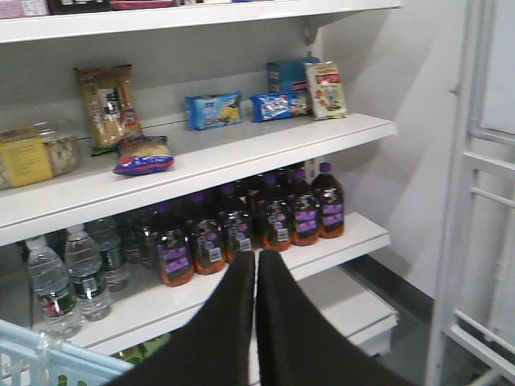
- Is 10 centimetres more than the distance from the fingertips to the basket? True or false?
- false
